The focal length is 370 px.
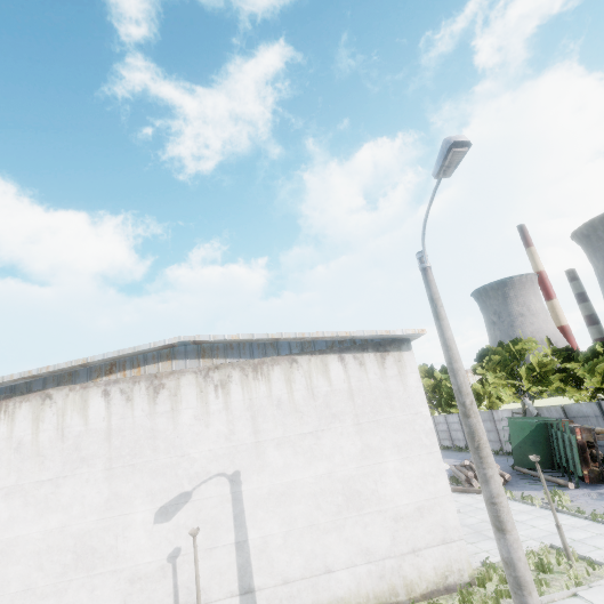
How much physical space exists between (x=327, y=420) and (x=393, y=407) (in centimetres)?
244

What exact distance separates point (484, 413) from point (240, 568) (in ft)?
108

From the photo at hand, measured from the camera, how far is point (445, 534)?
1181 centimetres

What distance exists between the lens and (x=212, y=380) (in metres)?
12.4

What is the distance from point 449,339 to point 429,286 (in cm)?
129

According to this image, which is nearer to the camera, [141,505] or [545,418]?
[141,505]

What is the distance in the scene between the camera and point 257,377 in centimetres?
1264

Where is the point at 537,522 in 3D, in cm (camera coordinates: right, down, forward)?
(1006, 951, 1583)

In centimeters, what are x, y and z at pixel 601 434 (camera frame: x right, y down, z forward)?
(1617, 726, 2005)

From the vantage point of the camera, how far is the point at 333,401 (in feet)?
41.8

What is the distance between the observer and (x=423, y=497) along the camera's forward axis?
12.1 meters

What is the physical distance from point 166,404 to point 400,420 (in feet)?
26.2

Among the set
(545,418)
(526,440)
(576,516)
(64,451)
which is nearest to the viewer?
(64,451)

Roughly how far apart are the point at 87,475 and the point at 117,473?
33.5 inches

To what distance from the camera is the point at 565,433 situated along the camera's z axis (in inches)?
829

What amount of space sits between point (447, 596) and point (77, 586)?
423 inches

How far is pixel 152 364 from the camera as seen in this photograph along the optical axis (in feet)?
40.3

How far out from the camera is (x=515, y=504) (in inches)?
738

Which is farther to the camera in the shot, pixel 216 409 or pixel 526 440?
pixel 526 440

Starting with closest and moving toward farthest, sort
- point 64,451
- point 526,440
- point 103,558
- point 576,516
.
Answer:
point 103,558 → point 64,451 → point 576,516 → point 526,440

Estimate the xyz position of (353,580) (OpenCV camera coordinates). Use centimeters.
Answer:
(154, 844, 1103)

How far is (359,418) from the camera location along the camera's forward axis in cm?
1266

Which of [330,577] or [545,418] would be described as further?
[545,418]
